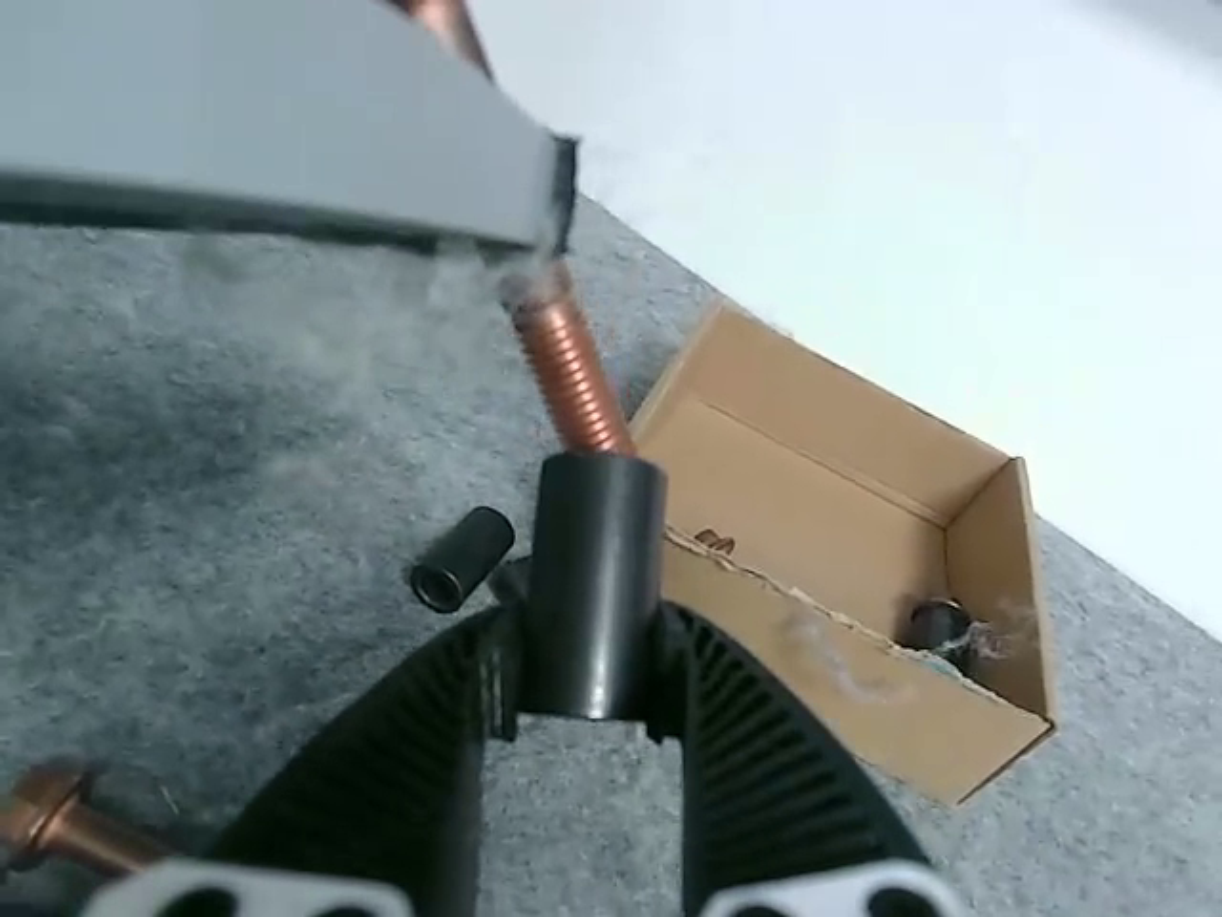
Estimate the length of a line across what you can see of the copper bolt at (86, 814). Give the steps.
Physical size ~ 1.9 cm
Endpoints: (84, 865), (88, 771)
Size in the image = sqrt((88 - 84)**2 + (865 - 771)**2) = 94 px
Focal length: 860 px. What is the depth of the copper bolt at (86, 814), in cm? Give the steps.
Depth = focal length * physical size / size in the image = 860 * 1.9 / 94 = 17.4 cm
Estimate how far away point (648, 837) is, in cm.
22.8
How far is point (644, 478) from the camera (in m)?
0.12
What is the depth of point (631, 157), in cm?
51.4
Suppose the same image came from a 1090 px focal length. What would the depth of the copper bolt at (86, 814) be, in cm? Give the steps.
Depth = focal length * physical size / size in the image = 1090 * 1.9 / 94 = 22.0 cm
